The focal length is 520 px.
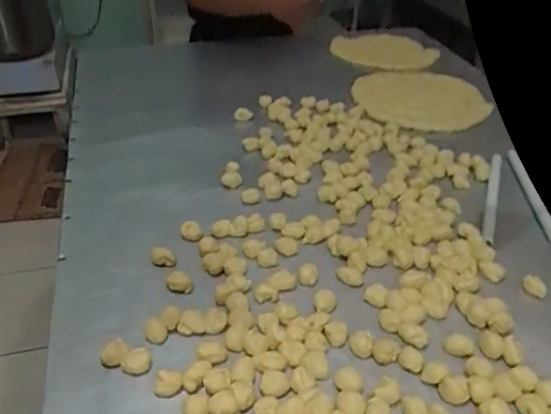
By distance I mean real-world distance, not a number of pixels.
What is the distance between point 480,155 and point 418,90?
33.4 cm

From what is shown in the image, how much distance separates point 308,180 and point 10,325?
1.266 metres

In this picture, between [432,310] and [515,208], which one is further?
[515,208]

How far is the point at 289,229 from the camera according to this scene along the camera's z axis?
34.94 inches

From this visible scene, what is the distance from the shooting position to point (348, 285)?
2.593ft

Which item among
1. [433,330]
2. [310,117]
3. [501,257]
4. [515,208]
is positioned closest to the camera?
[433,330]

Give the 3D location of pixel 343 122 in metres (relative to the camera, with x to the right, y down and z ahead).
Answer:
(0.155, -0.192, 1.188)

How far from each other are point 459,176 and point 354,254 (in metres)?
0.330

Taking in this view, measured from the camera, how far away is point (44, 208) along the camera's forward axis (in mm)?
2374

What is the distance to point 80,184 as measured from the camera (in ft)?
3.439

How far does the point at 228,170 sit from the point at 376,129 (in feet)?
1.183

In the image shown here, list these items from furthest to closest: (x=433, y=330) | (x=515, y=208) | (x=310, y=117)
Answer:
(x=310, y=117) → (x=515, y=208) → (x=433, y=330)

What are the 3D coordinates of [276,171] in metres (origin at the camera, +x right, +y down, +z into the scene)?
(0.002, -0.068, 1.019)

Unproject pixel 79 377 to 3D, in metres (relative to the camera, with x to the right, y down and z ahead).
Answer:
(-0.239, 0.208, 0.637)

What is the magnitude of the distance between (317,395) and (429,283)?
0.861ft

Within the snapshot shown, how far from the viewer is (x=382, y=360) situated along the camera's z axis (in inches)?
26.50

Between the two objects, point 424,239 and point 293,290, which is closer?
point 293,290

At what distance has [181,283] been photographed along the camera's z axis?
2.525 ft

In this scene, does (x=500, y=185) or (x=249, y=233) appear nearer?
(x=249, y=233)

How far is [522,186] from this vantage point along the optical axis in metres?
0.997

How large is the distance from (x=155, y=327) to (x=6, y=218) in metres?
2.005

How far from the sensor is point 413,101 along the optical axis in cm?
126.8

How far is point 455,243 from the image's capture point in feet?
2.806
